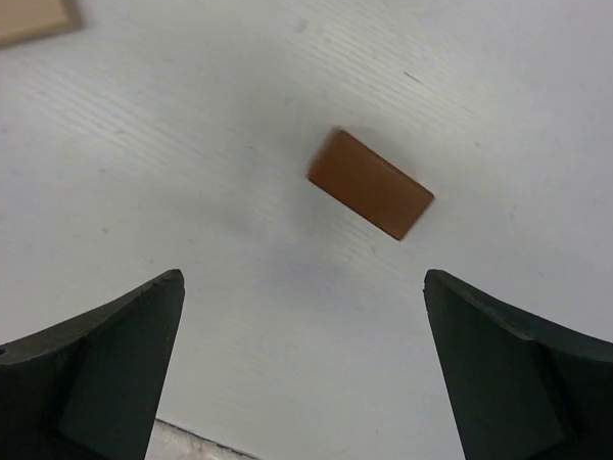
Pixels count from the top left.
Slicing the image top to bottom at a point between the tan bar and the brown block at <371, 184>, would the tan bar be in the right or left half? left
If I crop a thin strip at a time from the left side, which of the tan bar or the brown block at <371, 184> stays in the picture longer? the brown block
